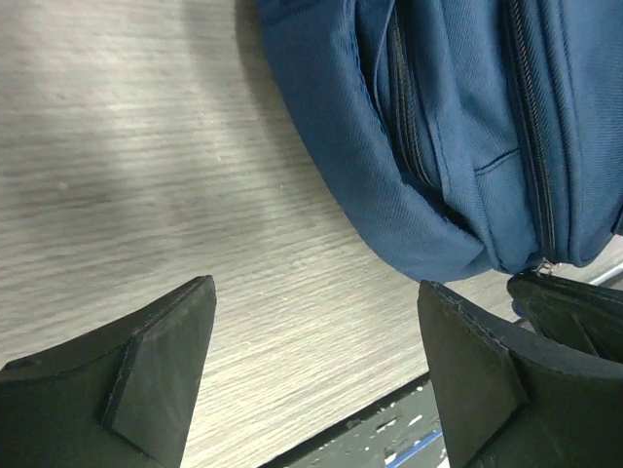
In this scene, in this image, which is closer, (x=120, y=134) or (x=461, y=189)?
(x=120, y=134)

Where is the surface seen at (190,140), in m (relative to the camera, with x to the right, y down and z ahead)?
(-0.044, -0.034, 0.154)

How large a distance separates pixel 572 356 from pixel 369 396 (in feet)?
0.688

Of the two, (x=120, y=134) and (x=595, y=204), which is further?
(x=595, y=204)

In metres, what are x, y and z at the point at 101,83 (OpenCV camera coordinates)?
(-0.065, -0.047, 0.132)

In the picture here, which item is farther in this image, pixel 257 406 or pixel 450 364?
pixel 257 406

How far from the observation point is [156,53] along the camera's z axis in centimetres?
13.8

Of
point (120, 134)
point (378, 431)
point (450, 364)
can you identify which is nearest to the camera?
point (450, 364)

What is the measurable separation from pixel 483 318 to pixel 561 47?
0.321ft

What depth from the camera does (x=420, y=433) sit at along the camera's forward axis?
1.067 feet

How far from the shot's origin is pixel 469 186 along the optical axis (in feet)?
0.528

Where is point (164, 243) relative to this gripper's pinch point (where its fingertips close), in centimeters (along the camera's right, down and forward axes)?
(-5.6, -1.5, 1.1)

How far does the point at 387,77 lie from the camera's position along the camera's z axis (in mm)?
141

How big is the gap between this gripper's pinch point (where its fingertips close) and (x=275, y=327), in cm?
6.4

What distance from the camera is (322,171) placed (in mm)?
163

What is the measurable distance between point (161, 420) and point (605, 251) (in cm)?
49.9

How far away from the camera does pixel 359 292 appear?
233 mm

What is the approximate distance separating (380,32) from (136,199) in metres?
0.099

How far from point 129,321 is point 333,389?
17.2cm

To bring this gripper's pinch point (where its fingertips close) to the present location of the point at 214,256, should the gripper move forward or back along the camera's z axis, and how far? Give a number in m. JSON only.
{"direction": "forward", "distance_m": 0.025}

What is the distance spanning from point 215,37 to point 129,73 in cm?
3.2

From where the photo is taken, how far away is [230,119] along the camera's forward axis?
0.524 ft

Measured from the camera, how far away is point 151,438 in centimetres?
9.6

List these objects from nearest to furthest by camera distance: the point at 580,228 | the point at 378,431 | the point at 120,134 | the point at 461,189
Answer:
the point at 120,134 → the point at 461,189 → the point at 580,228 → the point at 378,431

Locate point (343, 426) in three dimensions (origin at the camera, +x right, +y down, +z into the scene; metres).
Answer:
(0.020, 0.123, 0.266)

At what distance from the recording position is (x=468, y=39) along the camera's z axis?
137 mm

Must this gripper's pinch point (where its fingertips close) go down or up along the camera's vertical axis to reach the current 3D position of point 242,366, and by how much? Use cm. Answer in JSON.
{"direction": "down", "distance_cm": 4.4}
